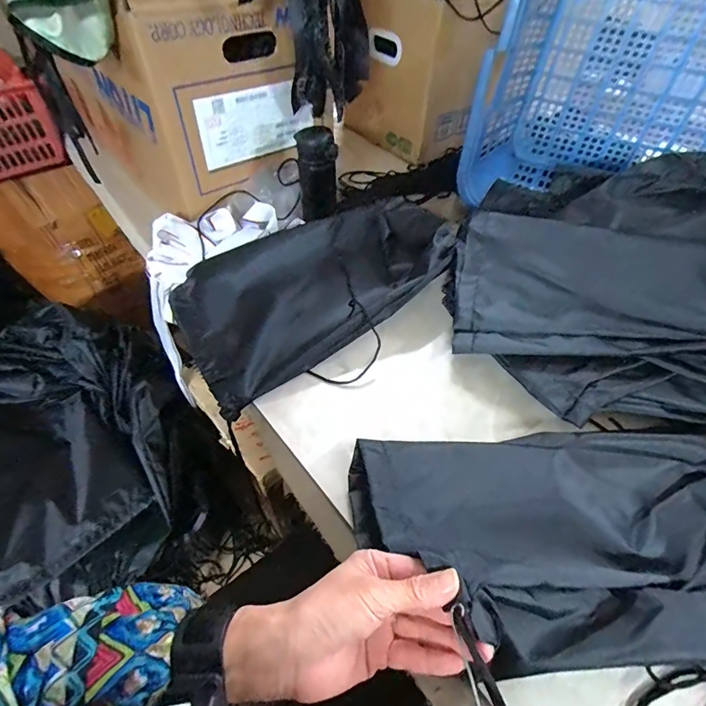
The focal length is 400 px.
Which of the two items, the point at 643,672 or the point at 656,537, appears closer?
the point at 643,672

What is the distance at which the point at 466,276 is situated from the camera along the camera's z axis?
21.82 inches

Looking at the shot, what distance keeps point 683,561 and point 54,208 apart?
51.05 inches

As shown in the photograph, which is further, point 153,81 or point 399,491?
point 153,81

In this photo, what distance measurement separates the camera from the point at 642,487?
1.339 feet

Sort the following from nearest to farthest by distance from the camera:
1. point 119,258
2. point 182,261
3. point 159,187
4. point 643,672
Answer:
point 643,672
point 182,261
point 159,187
point 119,258

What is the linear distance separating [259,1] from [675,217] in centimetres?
61.1

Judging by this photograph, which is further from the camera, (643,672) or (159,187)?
(159,187)

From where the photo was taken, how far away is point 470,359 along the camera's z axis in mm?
526

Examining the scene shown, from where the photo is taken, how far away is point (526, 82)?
781 millimetres

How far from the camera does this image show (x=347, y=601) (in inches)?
9.92

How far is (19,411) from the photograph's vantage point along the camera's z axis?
802mm

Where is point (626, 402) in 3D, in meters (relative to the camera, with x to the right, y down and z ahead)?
(0.325, 0.059, 0.473)

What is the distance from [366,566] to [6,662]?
9.19 inches

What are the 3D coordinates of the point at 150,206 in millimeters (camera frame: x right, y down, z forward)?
(-377, -272, 740)

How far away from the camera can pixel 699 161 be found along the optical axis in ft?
1.73

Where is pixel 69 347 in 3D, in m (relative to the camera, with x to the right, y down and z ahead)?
(-0.587, -0.010, 0.823)

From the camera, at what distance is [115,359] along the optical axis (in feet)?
2.76

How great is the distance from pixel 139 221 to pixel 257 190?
261 mm

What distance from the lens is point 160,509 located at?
737 millimetres

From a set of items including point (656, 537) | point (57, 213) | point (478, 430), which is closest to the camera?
point (656, 537)

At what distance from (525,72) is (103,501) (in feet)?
3.67

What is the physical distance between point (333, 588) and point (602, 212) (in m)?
0.59
